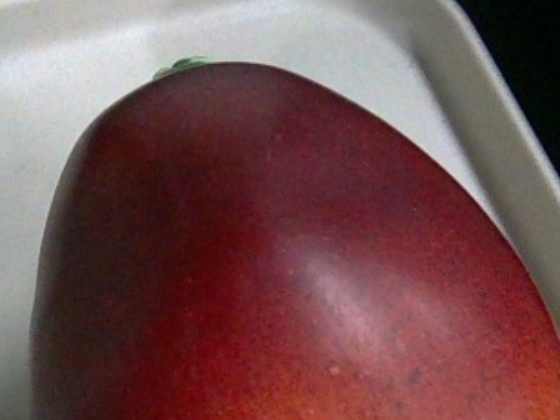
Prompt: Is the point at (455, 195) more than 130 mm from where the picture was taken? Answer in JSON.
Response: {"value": false}

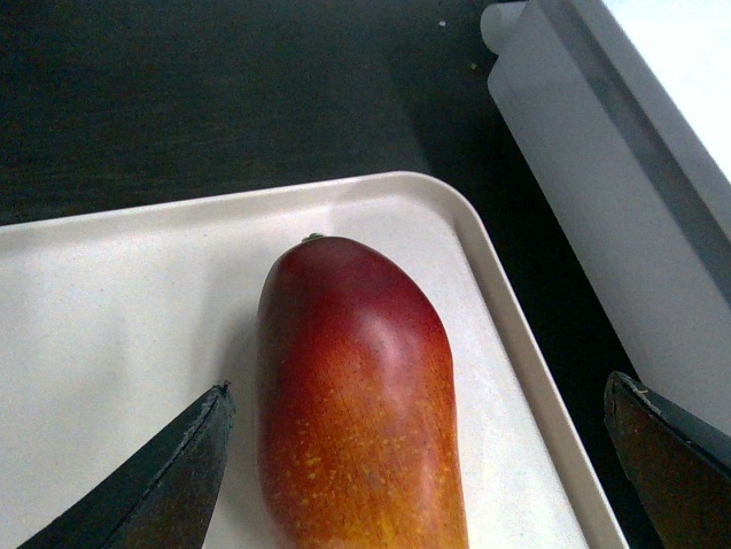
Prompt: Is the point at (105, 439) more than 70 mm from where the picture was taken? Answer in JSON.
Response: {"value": true}

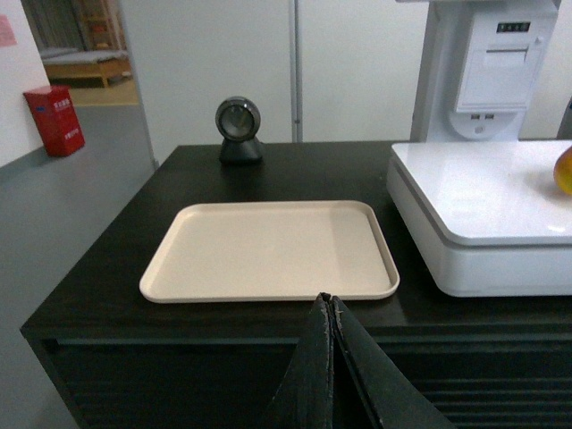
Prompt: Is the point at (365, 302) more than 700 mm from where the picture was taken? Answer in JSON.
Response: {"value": false}

